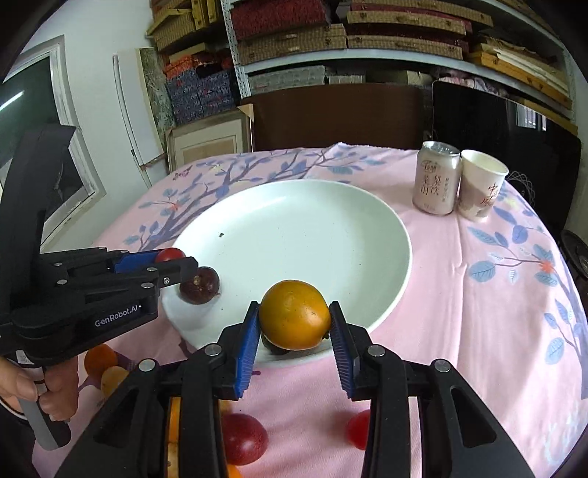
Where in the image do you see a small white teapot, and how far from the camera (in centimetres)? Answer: not in this picture
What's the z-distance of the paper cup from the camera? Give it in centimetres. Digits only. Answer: 20.6
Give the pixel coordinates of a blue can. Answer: not in this picture
